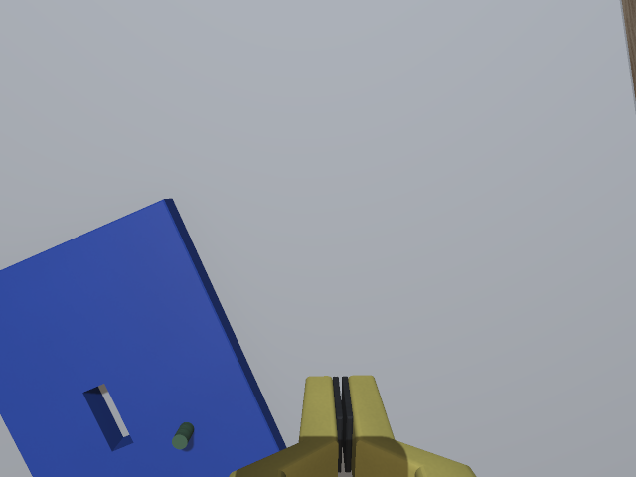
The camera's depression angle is 84 deg.
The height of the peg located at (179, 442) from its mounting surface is 9 millimeters.
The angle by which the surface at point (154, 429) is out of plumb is 90 deg.
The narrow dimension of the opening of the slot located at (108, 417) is 9 millimeters.
